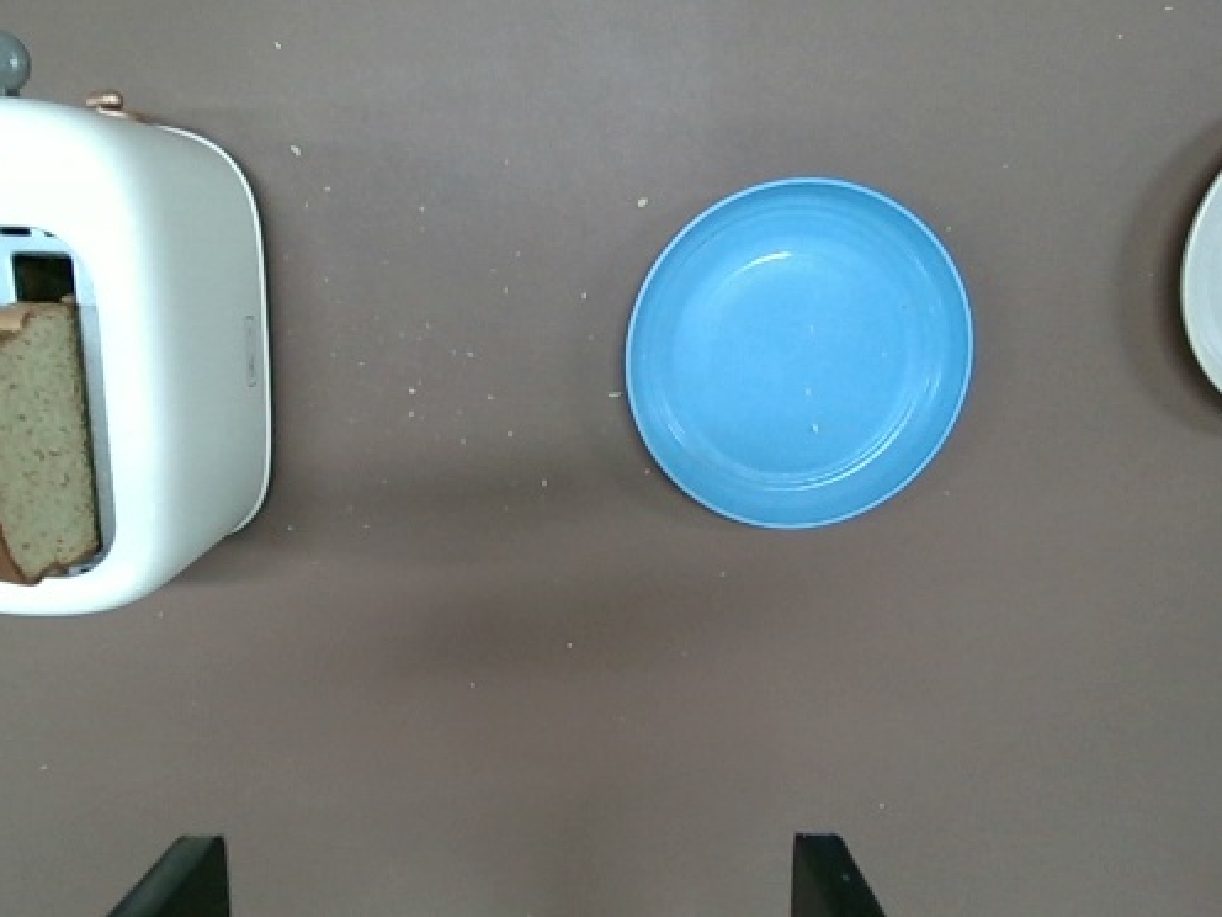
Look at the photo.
Which is at a greater distance from the camera, the blue plate or the toaster?

blue plate

For my lab report, what is the width of the blue plate (centimeters)?

19.8

Taking depth into account, what's the distance between the blue plate at [799, 336] and the toaster at [20, 198] (centimeters)?

39.6

